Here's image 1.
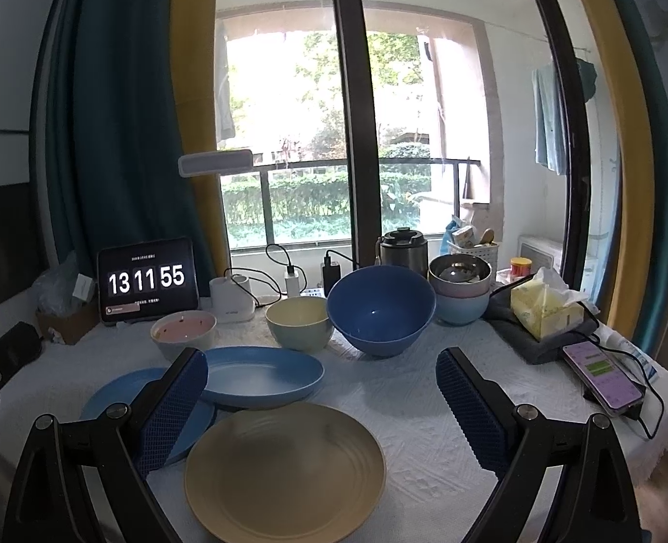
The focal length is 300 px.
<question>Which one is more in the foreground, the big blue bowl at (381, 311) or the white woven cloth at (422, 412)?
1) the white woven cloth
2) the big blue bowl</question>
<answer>1</answer>
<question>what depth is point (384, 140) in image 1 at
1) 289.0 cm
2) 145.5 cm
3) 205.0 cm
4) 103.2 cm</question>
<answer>3</answer>
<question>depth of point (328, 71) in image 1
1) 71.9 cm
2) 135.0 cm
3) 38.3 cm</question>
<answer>2</answer>
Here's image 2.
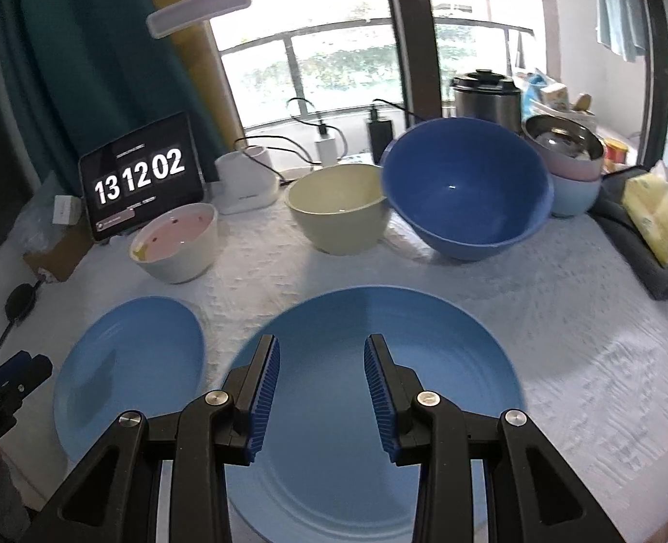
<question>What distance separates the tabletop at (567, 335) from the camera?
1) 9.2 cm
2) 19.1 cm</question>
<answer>2</answer>
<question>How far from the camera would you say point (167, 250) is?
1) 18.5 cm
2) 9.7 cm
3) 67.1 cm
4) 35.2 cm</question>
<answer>4</answer>
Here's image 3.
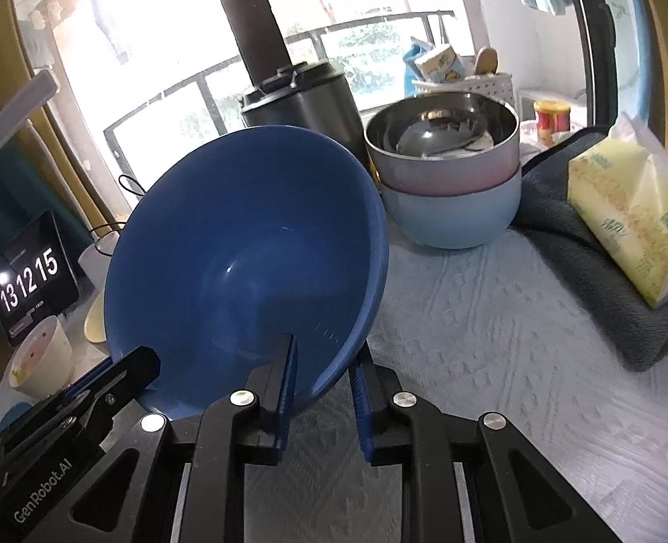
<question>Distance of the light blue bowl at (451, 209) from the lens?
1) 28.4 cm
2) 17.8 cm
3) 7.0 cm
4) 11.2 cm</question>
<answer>2</answer>
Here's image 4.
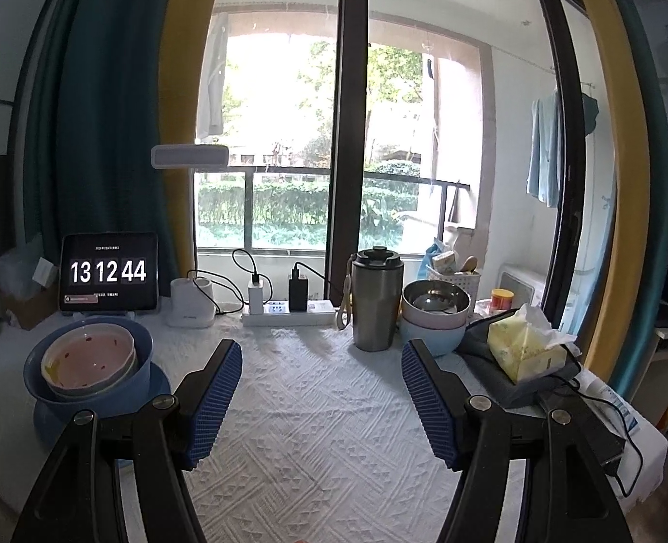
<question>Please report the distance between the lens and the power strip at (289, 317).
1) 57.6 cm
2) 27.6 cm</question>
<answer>1</answer>
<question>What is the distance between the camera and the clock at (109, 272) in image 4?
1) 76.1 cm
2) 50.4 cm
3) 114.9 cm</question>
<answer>2</answer>
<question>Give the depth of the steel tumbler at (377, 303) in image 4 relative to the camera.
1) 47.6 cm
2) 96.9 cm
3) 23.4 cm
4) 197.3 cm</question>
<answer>1</answer>
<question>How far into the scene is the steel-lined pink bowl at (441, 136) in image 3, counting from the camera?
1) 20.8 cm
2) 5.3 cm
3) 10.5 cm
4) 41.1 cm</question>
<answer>1</answer>
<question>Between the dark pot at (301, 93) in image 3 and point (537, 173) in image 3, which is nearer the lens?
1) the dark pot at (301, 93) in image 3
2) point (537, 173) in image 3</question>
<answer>1</answer>
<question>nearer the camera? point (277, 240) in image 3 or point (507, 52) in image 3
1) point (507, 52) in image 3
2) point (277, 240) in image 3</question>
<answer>2</answer>
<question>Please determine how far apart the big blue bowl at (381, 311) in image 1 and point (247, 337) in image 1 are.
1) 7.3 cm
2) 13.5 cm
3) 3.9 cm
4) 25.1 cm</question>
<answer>4</answer>
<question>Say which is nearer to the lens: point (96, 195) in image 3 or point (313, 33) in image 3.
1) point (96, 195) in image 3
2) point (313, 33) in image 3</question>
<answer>1</answer>
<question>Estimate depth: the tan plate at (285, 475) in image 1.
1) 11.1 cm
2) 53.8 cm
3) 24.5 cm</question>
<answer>3</answer>
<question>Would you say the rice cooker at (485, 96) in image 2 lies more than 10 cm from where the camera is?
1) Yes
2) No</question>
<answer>1</answer>
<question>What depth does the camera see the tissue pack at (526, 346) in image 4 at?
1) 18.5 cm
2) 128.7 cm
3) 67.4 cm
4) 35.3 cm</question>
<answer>4</answer>
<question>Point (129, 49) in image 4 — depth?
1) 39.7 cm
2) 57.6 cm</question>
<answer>1</answer>
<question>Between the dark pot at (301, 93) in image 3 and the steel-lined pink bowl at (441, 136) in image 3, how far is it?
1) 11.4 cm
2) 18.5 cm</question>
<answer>1</answer>
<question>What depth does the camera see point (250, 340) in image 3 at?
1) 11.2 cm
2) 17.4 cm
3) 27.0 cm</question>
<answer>2</answer>
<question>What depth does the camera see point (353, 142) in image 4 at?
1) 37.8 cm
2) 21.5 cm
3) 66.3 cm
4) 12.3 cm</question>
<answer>3</answer>
